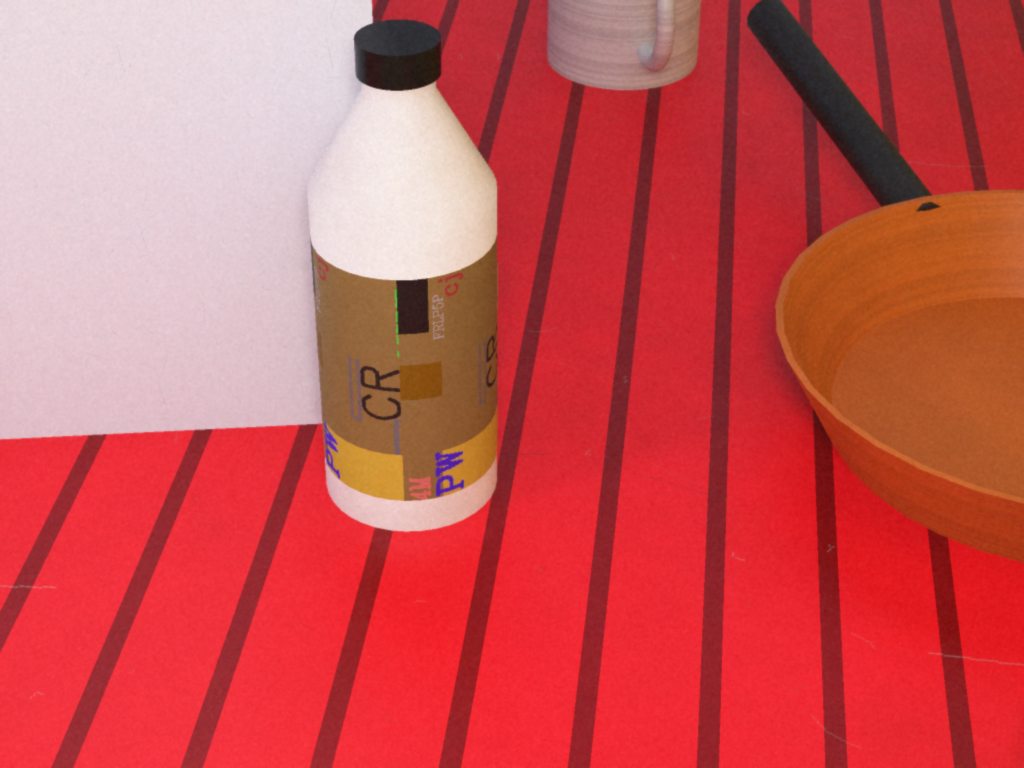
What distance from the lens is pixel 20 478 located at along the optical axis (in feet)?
2.466

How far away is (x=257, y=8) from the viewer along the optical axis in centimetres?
67.7

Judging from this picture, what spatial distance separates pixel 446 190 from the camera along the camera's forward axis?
653mm

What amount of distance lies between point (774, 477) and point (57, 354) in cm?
29.2

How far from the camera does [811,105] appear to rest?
3.004ft

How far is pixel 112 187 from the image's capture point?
71.2 cm

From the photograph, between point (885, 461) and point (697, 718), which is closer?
point (697, 718)

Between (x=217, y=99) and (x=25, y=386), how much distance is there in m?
0.152

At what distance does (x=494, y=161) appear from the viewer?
0.974m

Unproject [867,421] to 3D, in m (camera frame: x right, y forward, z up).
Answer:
(0.148, 0.779, -0.016)

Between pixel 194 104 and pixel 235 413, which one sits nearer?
pixel 194 104

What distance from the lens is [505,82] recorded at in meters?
1.051

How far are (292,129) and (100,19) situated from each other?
8.1 centimetres

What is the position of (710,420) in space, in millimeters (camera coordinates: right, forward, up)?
(83, 786, -15)

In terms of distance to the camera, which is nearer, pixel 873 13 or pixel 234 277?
pixel 234 277

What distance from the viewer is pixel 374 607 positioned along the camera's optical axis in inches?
27.12

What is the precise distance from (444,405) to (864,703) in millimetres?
185
